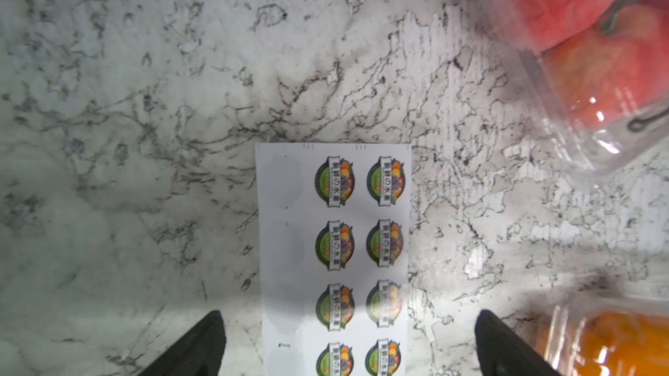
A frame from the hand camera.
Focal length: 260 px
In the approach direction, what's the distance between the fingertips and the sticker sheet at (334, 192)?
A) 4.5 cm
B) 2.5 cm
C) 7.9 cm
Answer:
A
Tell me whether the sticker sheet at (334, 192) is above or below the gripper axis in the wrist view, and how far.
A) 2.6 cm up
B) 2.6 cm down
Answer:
A
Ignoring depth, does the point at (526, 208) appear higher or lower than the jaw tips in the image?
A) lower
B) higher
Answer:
B
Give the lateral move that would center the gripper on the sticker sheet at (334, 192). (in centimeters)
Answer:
0.5 cm left
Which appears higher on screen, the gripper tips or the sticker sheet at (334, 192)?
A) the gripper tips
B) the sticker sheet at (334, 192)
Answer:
B
